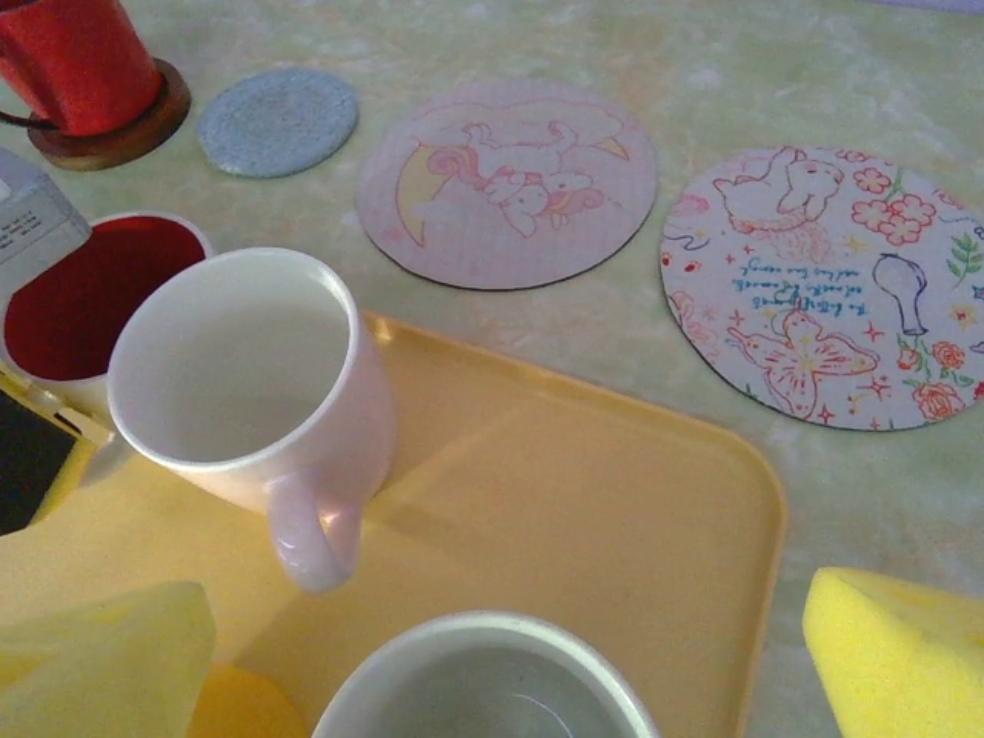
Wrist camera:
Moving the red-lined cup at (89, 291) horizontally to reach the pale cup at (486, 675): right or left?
right
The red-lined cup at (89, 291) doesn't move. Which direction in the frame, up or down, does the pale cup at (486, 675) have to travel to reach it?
up
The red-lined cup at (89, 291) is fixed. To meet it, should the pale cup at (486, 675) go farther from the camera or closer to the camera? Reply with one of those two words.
farther
